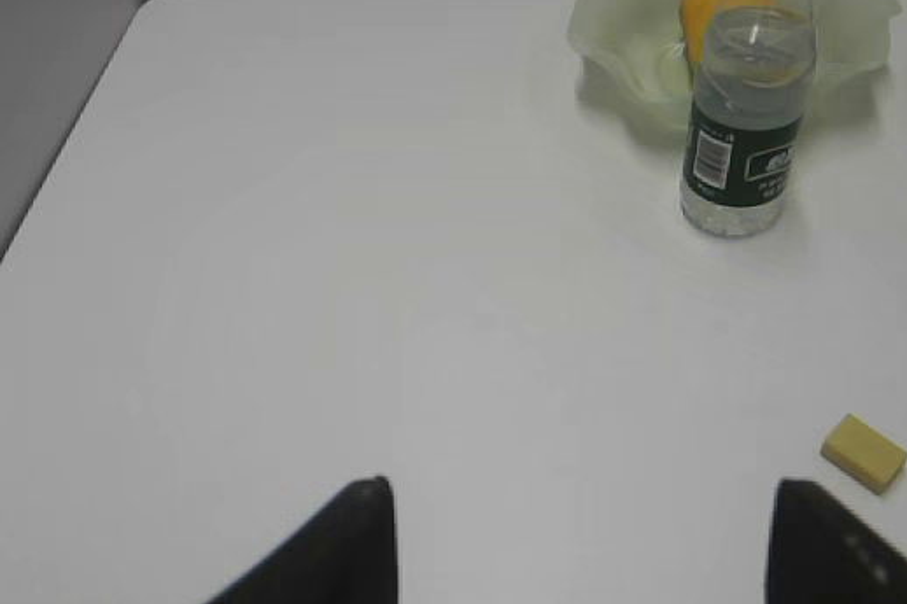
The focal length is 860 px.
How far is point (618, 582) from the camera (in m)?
0.353
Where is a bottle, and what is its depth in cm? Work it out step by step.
Location: (753, 79)
Edge pixels: (701, 63), (808, 87)
Size in the image = sqrt((808 - 701)^2 + (87 - 63)^2) = 110 px
Actual size: about 5.4 cm
Depth = focal length * actual size / size in the image = 860 * 5.4 / 110 = 42.2 cm
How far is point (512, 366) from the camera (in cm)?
42.9
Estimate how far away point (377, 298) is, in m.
0.461
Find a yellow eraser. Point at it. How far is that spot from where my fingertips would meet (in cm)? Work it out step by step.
Where the fingertips would meet: pixel (579, 566), depth: about 12.0 cm
Yellow eraser: pixel (853, 445), depth: about 38.3 cm
Forward = object depth - fingertip depth = 38.3 - 12.0 = 26.3 cm
Right of the fingertips: about 12.7 cm
Down from the fingertips: about 2.4 cm
Straight-line distance = sqrt(forward^2 + right^2 + down^2) = sqrt(26.3^2 + 12.7^2 + 2.4^2) = 29.3 cm
